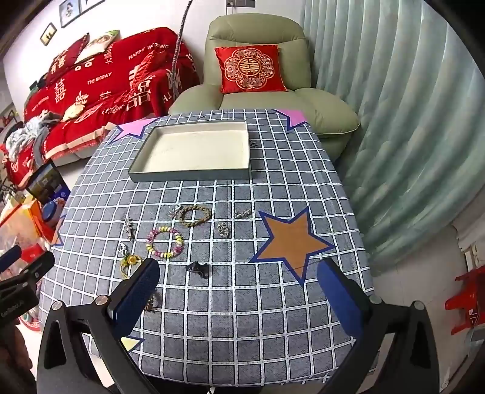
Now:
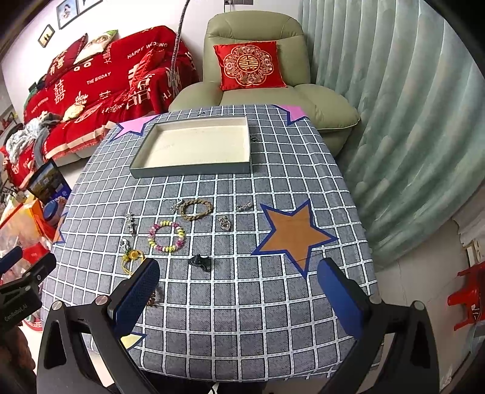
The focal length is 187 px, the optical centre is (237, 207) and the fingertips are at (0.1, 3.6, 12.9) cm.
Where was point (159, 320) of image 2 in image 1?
[157, 325]
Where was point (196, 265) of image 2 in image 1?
[194, 272]
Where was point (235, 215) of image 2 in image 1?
[233, 222]
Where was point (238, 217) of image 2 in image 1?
[236, 224]
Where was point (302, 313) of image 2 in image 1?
[299, 320]
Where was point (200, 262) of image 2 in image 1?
[198, 268]
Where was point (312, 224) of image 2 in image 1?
[310, 232]
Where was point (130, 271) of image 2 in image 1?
[128, 276]
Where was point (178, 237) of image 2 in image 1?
[176, 243]
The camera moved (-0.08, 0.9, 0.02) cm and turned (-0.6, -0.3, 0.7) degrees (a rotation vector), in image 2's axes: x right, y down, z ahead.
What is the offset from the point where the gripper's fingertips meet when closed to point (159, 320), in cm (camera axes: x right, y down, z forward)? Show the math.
Same point in image 1: (157, 325)
Lens distortion: too large to triangulate
Depth by eye ≈ 24.1 cm
Right of the camera ≈ -12.5 cm
Down from the camera ≈ 18.2 cm
Offset = (right, down, depth) - fingertips = (-12.5, 18.2, 24.1) - (0.1, 3.6, 12.9) = (-12.6, 14.6, 11.2) cm
Between the fingers? no
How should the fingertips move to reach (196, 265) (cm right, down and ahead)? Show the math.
Same point in image 1: (194, 272)
Lens distortion: small
Without the rotation = (194, 272) rotated by (0.6, 0.3, -0.7) degrees = (196, 270)
Disparity in y = 270 - 265 = 5 px, too small to triangulate
Depth by eye ≈ 29.4 cm
Right of the camera ≈ -6.8 cm
Down from the camera ≈ 9.6 cm
Offset = (right, down, depth) - fingertips = (-6.8, 9.6, 29.4) - (0.1, 3.6, 12.9) = (-6.9, 6.0, 16.5) cm
Between the fingers? no
